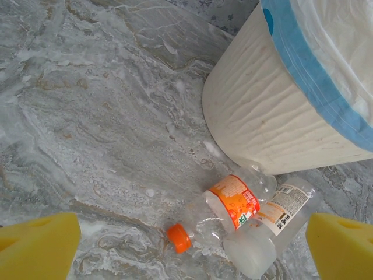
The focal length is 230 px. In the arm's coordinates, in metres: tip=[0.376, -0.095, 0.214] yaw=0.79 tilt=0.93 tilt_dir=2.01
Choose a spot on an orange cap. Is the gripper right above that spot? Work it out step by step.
Orange cap: pixel (179, 238)
Where the gripper would land: (119, 234)
Gap right in the image ≈ 0.060 m
Gap up in the image ≈ -0.004 m
Image right, in the arm's axes = (cos(yaw), sin(yaw)) = (cos(0.79), sin(0.79)) = (0.704, 0.710)
Image up, in the arm's axes = (-sin(yaw), cos(yaw)) = (-0.710, 0.704)
Move = gap right × image right + gap up × image up = 0.060 × (0.704, 0.710) + (-0.004) × (-0.710, 0.704) = (0.045, 0.040) m
New position = tip + move = (0.376, -0.095) + (0.045, 0.040) = (0.421, -0.055) m
Length of the move = √(0.045² + 0.040²) = 0.060 m
Lined up (within 0.02 m)? 0.060 ≥ 0.02, so no
